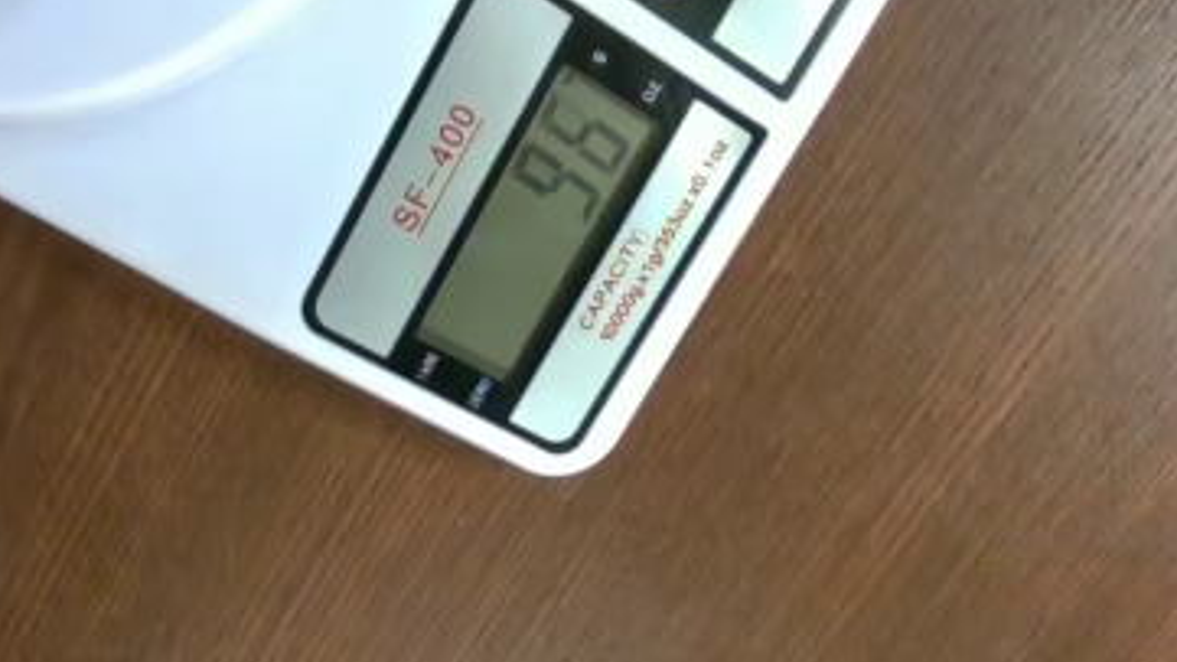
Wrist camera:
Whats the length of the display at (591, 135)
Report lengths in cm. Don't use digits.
Five centimetres
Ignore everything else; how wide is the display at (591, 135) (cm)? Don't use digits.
Two centimetres
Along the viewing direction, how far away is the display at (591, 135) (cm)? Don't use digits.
Eighteen centimetres
